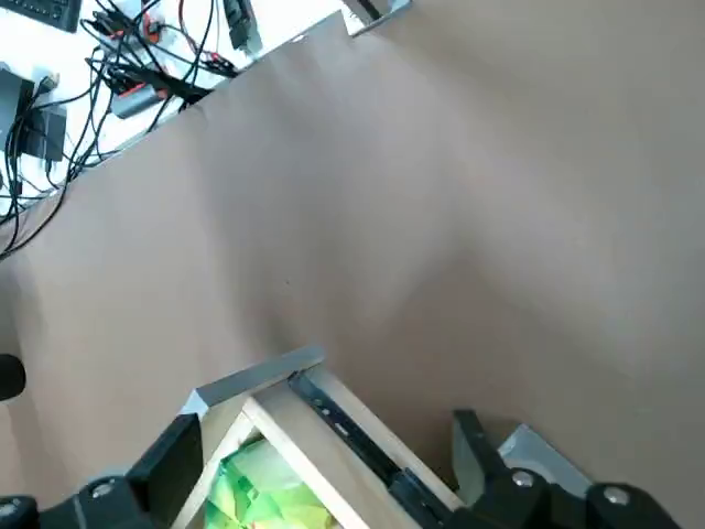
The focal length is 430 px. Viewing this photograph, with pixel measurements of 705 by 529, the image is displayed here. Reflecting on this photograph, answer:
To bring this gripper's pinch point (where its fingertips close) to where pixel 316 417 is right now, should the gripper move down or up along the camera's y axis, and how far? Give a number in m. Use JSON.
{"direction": "down", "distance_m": 0.059}

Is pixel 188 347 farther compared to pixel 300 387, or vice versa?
pixel 188 347

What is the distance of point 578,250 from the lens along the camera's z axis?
1.419ft

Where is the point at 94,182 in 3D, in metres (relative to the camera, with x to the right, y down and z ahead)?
(-0.454, -0.147, 0.740)

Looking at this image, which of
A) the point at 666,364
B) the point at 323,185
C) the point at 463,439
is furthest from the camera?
the point at 323,185

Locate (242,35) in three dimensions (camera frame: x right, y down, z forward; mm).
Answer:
(-153, -318, 584)

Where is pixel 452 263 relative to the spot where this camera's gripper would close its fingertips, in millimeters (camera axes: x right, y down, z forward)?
(121, -57, 332)

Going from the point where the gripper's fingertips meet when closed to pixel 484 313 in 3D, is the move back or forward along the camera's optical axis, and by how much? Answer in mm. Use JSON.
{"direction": "forward", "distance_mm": 321}

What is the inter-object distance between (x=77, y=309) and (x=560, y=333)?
804 mm

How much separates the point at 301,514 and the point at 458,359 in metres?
0.27

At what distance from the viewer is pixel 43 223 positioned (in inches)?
31.97

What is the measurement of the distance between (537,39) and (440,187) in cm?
17.7

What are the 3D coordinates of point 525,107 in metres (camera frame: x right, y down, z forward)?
(0.180, -0.166, 0.443)

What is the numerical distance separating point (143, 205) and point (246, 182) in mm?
212

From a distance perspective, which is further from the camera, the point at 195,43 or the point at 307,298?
the point at 195,43

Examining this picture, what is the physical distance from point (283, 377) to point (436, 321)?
22.7 centimetres

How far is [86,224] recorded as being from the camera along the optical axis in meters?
0.76

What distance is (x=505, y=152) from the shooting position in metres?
0.46

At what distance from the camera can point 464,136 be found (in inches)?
18.57

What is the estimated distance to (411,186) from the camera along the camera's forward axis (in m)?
0.50

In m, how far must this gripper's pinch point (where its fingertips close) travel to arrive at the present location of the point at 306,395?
0.18

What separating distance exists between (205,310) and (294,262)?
179mm

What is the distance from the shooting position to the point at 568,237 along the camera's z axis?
436mm

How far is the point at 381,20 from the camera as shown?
496 millimetres

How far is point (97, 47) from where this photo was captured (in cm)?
70.8

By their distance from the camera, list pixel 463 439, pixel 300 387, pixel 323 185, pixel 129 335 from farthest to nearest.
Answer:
pixel 129 335 → pixel 323 185 → pixel 300 387 → pixel 463 439

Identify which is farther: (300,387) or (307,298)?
(307,298)
